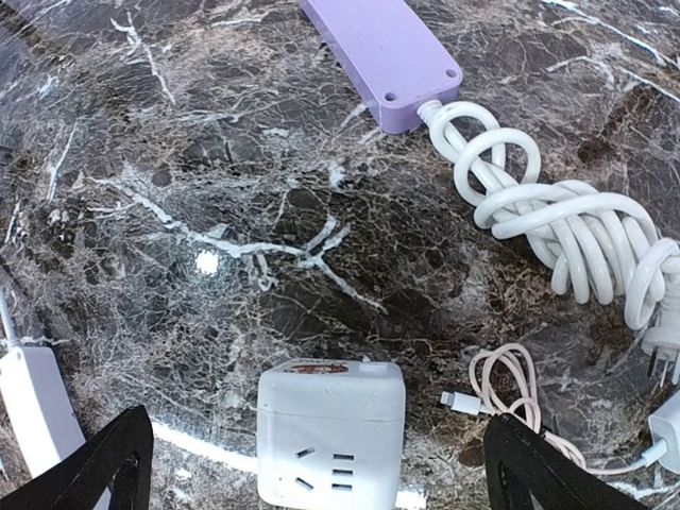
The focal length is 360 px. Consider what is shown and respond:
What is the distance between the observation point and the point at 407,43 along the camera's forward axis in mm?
172

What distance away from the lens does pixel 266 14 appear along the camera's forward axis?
0.745 ft

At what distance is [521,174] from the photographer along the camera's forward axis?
182 mm

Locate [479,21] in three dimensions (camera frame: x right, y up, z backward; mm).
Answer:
(103, 161, -201)

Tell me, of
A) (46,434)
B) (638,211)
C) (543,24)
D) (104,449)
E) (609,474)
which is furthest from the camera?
(543,24)

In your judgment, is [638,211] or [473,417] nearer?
[638,211]

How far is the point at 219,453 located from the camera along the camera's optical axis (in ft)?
0.600

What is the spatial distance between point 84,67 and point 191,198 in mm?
207

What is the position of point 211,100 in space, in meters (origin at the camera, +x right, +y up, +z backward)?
(-0.079, 0.104, -0.220)

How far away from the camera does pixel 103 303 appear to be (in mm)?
210

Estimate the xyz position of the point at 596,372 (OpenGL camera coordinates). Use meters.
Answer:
(0.148, -0.064, -0.158)

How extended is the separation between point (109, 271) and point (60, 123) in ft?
0.532

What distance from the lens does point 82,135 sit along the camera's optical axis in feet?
0.782

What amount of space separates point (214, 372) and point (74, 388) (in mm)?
122

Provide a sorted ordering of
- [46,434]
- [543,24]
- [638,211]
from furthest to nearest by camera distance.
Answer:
1. [543,24]
2. [46,434]
3. [638,211]

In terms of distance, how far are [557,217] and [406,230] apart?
78 mm

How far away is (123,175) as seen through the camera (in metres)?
0.223

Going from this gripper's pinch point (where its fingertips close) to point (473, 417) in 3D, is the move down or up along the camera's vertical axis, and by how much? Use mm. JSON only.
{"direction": "down", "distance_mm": 31}

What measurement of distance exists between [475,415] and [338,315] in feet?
0.297

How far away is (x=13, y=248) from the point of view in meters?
0.236

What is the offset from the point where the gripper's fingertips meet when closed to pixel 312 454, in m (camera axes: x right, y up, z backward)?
(-0.007, -0.021, -0.027)

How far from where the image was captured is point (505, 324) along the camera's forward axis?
0.171 m

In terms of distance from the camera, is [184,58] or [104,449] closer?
[104,449]

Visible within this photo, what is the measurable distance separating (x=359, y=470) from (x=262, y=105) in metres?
0.204

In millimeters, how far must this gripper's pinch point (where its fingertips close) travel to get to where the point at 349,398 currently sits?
30

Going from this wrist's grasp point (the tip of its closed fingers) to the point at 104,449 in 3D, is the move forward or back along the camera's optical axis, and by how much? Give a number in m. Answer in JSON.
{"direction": "back", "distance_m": 0.029}

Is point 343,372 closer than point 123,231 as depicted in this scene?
Yes
